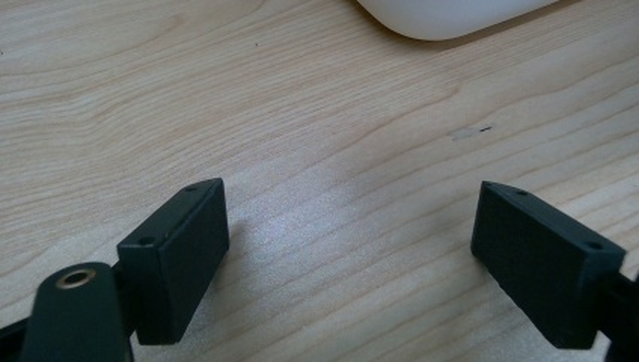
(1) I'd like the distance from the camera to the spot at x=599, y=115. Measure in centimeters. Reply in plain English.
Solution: 12.9 centimeters, roughly.
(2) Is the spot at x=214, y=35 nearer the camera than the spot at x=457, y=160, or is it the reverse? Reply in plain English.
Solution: The spot at x=457, y=160 is closer to the camera.
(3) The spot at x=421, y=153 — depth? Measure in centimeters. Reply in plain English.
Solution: Roughly 12.0 centimeters from the viewpoint.
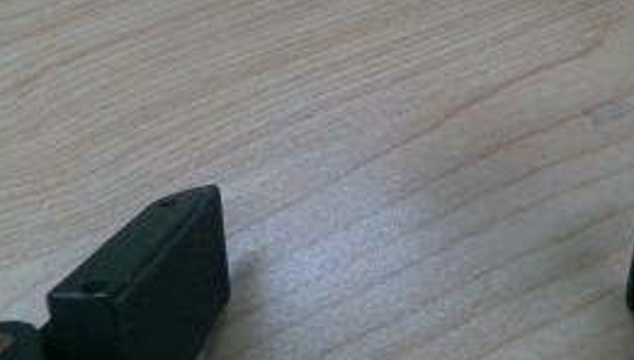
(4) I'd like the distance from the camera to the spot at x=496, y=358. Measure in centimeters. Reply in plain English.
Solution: 9.3 centimeters, roughly.
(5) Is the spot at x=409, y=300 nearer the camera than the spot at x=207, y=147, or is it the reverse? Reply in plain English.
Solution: The spot at x=409, y=300 is closer to the camera.
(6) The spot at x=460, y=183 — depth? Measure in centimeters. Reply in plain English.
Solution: Roughly 11.2 centimeters from the viewpoint.
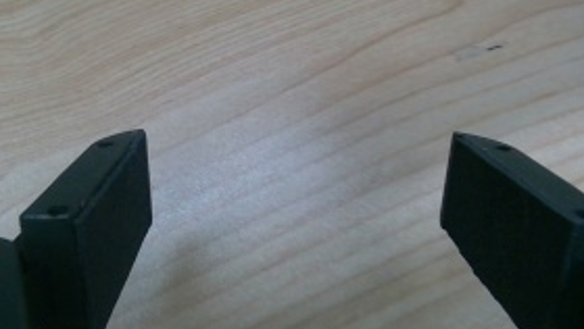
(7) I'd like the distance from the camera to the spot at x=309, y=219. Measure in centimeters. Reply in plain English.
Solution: 12.4 centimeters, roughly.
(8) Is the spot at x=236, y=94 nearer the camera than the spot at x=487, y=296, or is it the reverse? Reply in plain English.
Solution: The spot at x=487, y=296 is closer to the camera.
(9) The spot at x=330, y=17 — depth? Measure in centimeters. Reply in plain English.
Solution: Roughly 15.3 centimeters from the viewpoint.
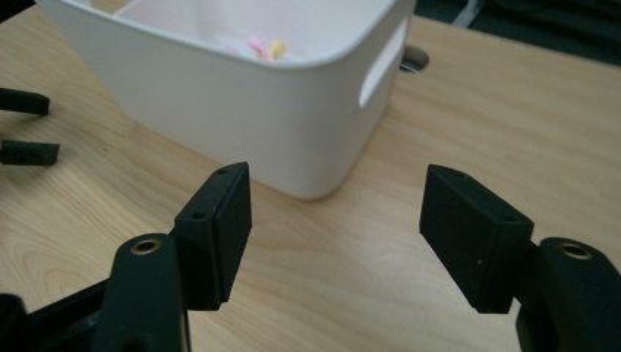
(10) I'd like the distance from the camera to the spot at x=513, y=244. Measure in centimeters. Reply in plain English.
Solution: 7.0 centimeters, roughly.
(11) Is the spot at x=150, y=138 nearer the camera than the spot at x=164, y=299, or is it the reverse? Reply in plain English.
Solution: The spot at x=164, y=299 is closer to the camera.
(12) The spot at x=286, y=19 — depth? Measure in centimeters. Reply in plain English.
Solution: Roughly 33.8 centimeters from the viewpoint.
